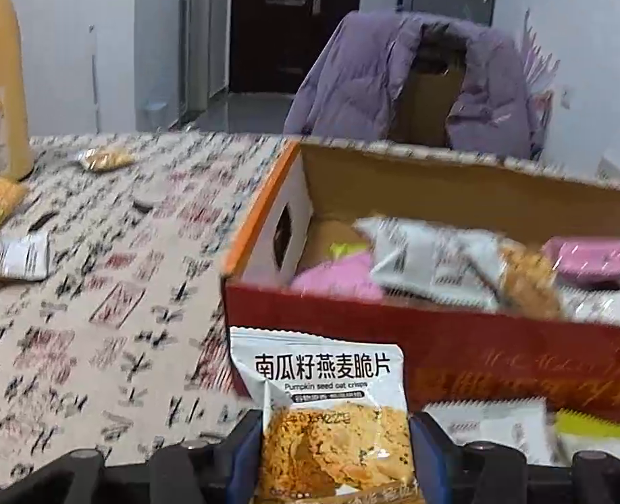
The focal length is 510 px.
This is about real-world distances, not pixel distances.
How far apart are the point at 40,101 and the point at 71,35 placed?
1.419 feet

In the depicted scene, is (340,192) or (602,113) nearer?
(340,192)

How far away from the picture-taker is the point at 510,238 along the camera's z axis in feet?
1.41

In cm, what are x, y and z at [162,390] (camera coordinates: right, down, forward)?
(-7.8, 7.1, 25.1)

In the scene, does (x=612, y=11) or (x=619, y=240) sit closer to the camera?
(x=619, y=240)

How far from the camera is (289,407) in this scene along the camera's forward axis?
0.15 m

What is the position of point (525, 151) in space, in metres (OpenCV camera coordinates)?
(0.533, -0.261, 1.172)

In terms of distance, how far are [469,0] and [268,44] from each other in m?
2.23

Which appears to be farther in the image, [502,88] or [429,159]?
[502,88]

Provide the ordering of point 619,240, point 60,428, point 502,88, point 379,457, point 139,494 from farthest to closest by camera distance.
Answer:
1. point 502,88
2. point 619,240
3. point 60,428
4. point 379,457
5. point 139,494

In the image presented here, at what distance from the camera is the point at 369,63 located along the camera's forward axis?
1143 millimetres

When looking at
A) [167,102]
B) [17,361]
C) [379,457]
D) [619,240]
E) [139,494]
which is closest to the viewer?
[139,494]

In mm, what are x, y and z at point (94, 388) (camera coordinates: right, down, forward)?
(-117, 71, 248)

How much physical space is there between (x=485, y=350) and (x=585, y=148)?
1.70 m

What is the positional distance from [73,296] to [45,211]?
168 millimetres

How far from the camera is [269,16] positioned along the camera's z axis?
432.0cm

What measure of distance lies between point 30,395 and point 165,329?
0.09m

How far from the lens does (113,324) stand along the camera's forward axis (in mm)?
297

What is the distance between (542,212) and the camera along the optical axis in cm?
41.4

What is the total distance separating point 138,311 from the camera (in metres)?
0.31

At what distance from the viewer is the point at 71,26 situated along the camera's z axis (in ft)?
7.79

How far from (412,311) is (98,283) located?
233 millimetres

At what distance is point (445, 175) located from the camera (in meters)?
0.41
